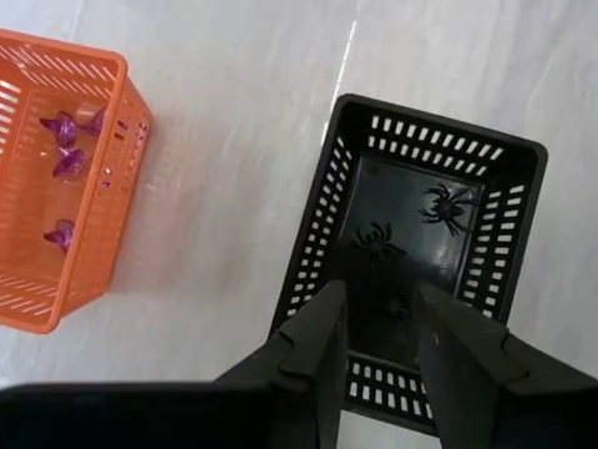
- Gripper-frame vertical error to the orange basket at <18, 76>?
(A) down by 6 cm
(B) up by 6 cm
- B
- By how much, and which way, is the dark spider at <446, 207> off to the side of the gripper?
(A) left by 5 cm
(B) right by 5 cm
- B
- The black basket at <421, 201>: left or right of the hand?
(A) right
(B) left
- A
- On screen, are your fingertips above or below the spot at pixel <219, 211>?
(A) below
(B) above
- A
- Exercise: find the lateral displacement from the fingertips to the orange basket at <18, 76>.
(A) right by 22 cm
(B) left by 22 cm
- B
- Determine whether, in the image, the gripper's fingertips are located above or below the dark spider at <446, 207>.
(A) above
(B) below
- B
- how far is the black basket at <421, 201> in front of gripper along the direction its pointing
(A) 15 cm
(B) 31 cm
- A
